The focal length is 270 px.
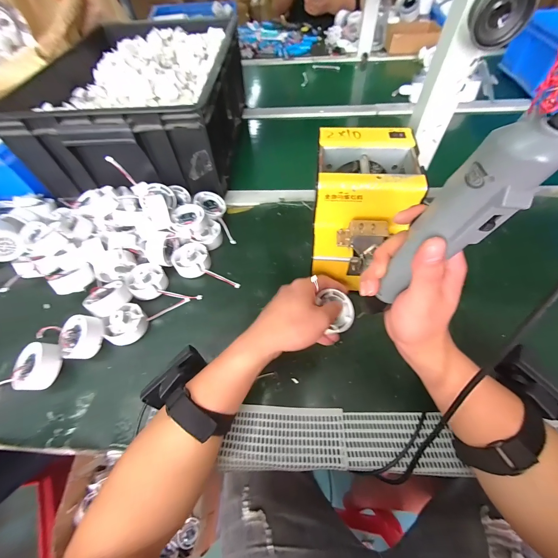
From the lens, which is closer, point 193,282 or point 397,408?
point 397,408

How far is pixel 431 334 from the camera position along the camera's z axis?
0.23 meters

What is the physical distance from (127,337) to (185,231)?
0.17 metres

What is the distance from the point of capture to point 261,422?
0.986 ft

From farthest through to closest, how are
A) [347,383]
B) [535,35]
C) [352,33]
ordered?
1. [352,33]
2. [535,35]
3. [347,383]

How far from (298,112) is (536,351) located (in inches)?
29.19

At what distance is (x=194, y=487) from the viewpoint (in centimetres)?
25.4

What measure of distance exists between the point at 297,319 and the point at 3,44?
975 mm

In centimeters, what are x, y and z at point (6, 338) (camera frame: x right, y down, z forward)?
(-47.3, 10.4, 46.9)

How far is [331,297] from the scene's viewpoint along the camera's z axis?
0.34 meters

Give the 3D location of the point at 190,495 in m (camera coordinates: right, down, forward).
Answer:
(-0.083, 0.202, 0.252)

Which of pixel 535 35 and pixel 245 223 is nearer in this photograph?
pixel 245 223

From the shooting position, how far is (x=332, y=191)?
0.32 meters

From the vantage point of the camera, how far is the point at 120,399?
332mm

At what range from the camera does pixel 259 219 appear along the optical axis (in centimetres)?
49.1

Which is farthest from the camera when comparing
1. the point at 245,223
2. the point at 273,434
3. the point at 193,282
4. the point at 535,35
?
the point at 535,35

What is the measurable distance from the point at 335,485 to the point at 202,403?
83.4 cm

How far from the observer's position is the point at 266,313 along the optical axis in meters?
0.29

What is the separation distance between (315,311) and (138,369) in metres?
0.25

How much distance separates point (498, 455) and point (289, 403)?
195mm

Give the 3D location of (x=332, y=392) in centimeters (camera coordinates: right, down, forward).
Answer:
(6.4, 13.6, 32.5)

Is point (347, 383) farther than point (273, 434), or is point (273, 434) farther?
point (347, 383)

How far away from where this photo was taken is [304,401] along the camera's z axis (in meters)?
0.32
